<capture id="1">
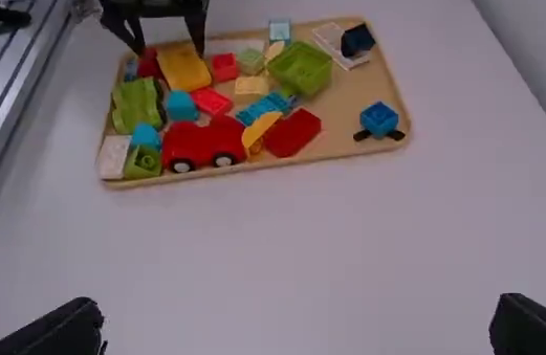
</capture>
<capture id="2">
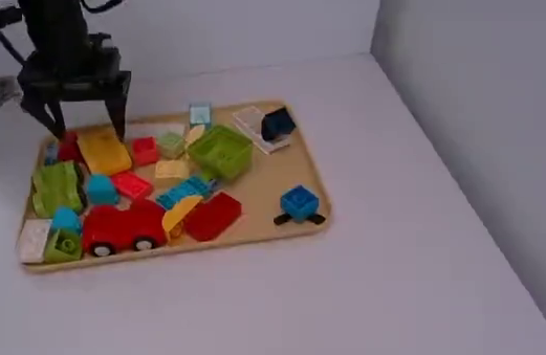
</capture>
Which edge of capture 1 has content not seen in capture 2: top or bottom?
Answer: bottom
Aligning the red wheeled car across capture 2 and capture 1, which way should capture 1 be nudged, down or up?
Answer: down
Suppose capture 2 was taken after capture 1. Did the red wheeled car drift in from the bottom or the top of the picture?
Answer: the top
